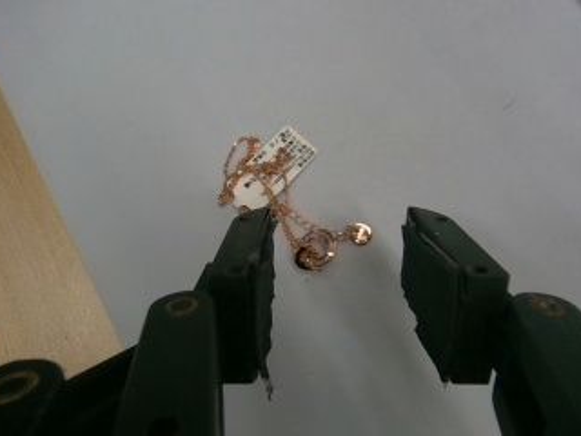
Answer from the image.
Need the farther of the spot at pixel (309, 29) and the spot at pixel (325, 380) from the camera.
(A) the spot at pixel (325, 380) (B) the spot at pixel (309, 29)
(B) the spot at pixel (309, 29)
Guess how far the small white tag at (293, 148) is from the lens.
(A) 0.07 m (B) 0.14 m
(B) 0.14 m
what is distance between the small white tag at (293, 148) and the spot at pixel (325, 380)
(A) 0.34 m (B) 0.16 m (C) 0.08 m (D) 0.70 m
(C) 0.08 m
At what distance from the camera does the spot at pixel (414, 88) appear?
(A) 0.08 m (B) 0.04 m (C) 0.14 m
(C) 0.14 m
